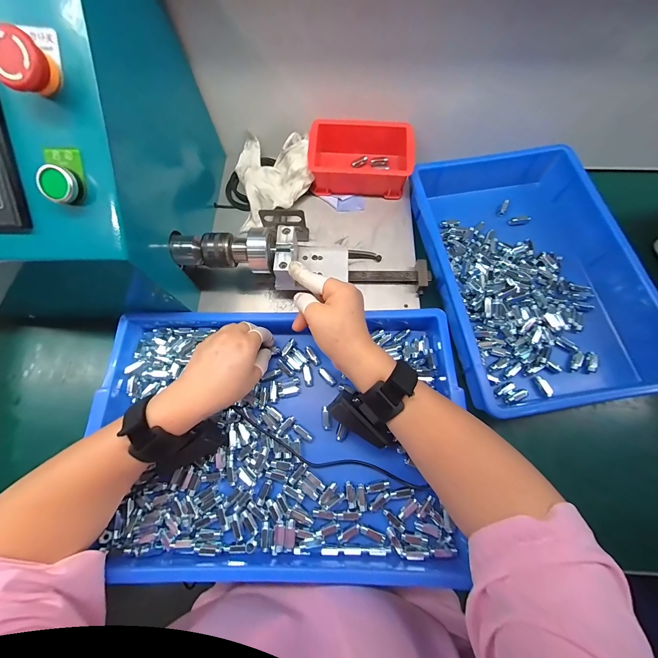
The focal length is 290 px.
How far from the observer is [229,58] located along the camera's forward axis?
0.388 m

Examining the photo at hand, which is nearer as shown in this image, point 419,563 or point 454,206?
point 419,563

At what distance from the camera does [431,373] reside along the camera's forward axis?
37.2 cm

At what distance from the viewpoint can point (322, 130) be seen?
0.441m

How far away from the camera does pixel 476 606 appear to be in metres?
0.239

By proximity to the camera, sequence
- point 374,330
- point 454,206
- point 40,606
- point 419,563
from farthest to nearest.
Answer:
point 454,206 > point 374,330 > point 419,563 > point 40,606

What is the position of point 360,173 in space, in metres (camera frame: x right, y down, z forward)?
(0.046, -0.223, 0.421)

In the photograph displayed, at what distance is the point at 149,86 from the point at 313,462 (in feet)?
1.713

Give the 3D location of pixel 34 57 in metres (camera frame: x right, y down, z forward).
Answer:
(-0.208, -0.192, 0.207)

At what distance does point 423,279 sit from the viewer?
1.277 feet

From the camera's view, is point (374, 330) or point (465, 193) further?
point (465, 193)

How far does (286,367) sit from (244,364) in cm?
8.4

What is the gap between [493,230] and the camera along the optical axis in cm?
45.4

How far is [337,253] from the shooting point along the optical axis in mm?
390

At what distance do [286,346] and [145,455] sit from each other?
0.193m

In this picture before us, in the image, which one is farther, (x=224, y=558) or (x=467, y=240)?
(x=467, y=240)

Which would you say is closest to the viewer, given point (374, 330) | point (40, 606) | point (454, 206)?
point (40, 606)

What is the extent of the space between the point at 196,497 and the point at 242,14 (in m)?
0.580

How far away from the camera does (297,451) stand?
351mm

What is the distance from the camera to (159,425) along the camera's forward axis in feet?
0.901

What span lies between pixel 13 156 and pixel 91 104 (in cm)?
8.4

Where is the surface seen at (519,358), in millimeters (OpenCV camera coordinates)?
(250, 38, 383)

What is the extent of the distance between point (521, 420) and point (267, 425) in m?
0.330
